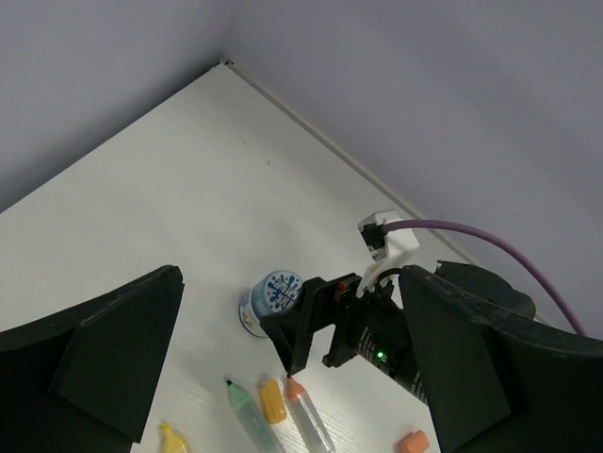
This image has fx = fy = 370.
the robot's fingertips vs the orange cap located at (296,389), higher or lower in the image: higher
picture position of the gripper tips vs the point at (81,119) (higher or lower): lower
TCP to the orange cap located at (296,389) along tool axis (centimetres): 4.7
